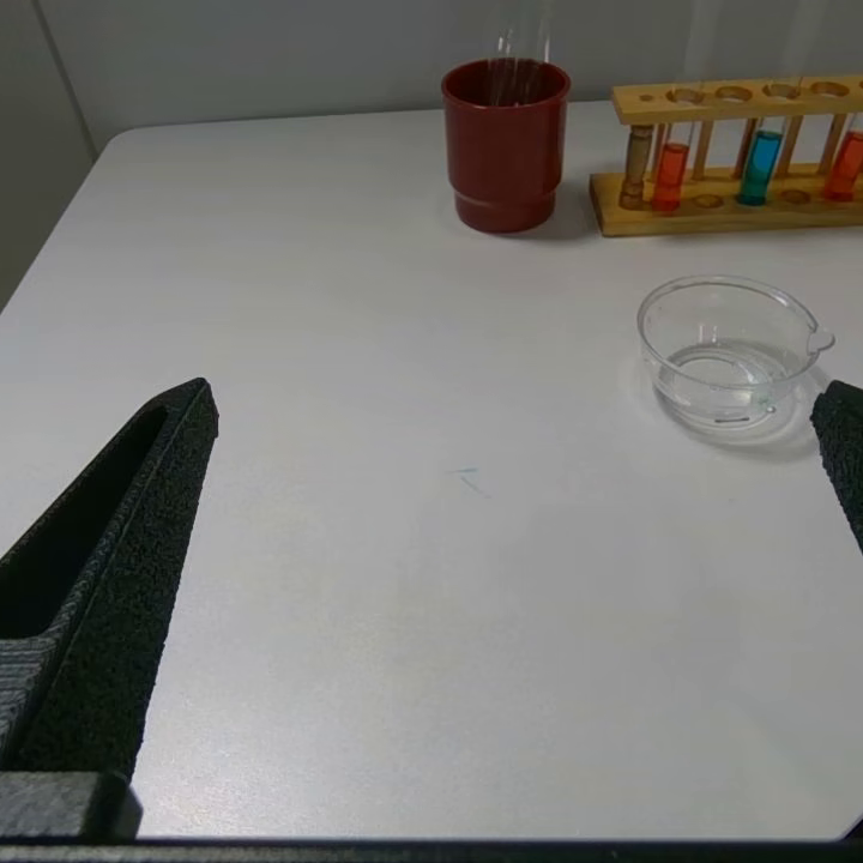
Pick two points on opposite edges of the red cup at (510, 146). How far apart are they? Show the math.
True size ≈ 7.3 cm
Edge pixels: (447, 146), (562, 146)
Size in pixels = 562 − 447 = 115 px
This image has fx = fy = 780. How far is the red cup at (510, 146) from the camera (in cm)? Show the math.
Depth = focal length × true size / size in pixels = 780 × 7.3 / 115 = 49.5 cm
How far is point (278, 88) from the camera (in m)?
0.662
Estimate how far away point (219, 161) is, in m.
0.608
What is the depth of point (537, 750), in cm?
28.1
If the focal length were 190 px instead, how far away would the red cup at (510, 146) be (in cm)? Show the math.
Depth = focal length × true size / size in pixels = 190 × 7.3 / 115 = 12.1 cm
